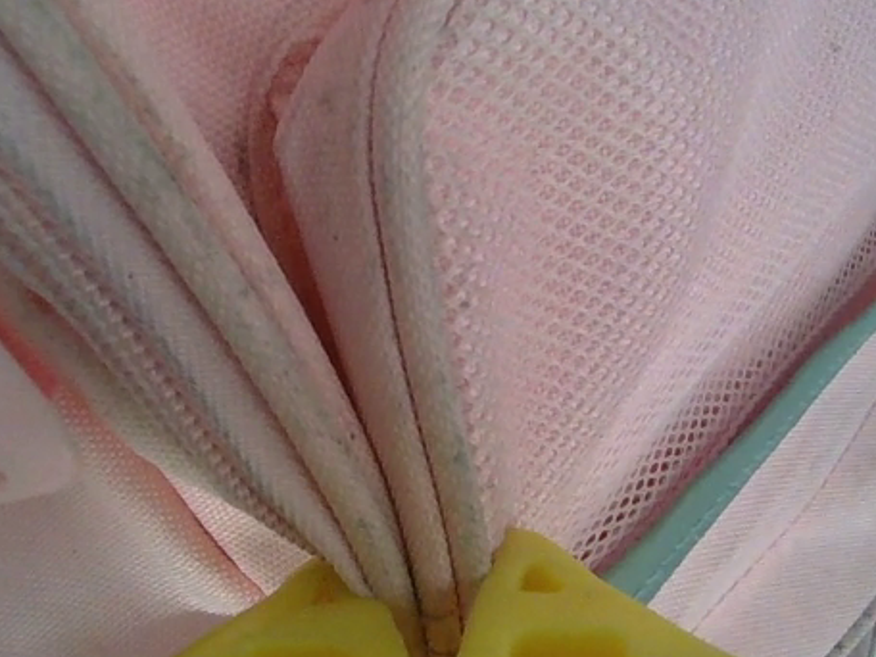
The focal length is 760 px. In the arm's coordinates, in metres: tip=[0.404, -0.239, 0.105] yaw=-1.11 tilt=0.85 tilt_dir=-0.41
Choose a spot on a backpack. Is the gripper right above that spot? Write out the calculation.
Backpack: at (373, 216)
Where the gripper would land: (232, 512)
Error right in the picture ≈ -0.016 m (as if seen from straight overhead; perspective puts the point's pixel right of the landing spot)
Error up in the picture ≈ 0.044 m
Picture right, in the arm's axes = (cos(yaw), sin(yaw)) = (cos(-1.11), sin(-1.11)) = (0.445, -0.896)
Picture up, in the arm's axes = (-sin(yaw), cos(yaw)) = (0.896, 0.445)
Move = error right × picture right + error up × picture up = -0.016 × (0.445, -0.896) + 0.044 × (0.896, 0.445) = (0.032, 0.034) m
Goal = tip + move = (0.404, -0.239) + (0.032, 0.034) = (0.436, -0.205) m
Distance to move = √(0.032² + 0.034²) = 0.047 m
Lined up (within 0.02 m)? 0.047 ≥ 0.02, so no
